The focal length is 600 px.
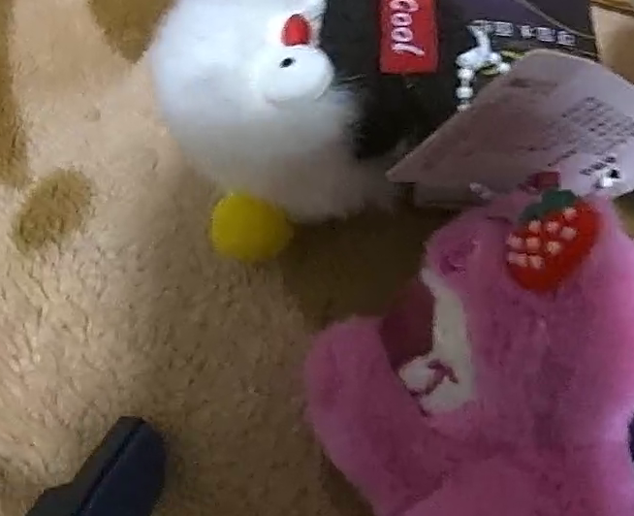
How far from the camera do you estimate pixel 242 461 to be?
0.121 meters

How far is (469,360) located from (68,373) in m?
0.089

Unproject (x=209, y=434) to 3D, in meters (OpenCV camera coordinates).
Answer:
(-0.023, 0.037, 0.122)

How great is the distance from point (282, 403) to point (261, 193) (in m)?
0.044

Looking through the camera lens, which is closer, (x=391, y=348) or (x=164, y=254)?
(x=391, y=348)

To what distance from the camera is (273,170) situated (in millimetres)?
111

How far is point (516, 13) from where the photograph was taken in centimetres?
12.6

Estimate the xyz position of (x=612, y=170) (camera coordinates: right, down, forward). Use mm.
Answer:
(54, -16, 100)

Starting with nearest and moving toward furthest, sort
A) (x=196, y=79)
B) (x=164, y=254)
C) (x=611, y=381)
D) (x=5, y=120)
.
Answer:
(x=611, y=381) < (x=196, y=79) < (x=164, y=254) < (x=5, y=120)

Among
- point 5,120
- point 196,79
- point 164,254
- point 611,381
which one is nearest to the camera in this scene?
point 611,381

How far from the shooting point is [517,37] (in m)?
0.123

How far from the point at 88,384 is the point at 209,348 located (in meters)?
0.030

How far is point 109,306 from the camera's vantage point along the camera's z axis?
5.15 inches

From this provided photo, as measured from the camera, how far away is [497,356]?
89 millimetres

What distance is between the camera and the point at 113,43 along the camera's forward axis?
16.8 cm

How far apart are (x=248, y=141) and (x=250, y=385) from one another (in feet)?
0.168

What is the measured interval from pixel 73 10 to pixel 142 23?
0.028 metres

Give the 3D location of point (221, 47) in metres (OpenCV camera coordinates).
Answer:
(-0.019, -0.040, 0.108)

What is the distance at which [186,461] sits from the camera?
0.121 m

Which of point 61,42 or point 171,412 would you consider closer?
point 171,412

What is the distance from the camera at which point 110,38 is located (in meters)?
0.168

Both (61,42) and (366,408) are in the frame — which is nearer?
(366,408)

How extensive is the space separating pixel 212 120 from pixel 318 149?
21 mm
